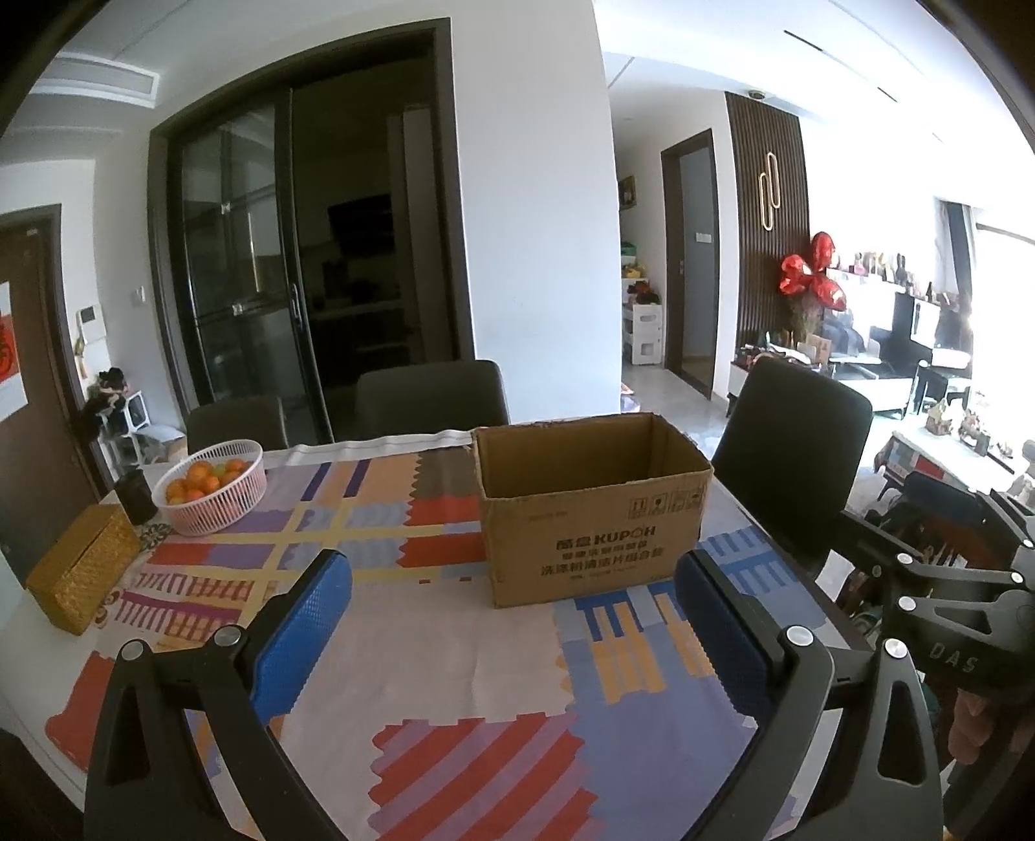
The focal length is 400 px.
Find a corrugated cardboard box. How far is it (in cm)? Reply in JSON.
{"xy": [592, 508], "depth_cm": 35.0}
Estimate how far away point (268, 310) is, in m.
1.474
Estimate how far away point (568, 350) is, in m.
1.549
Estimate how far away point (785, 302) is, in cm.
217.8
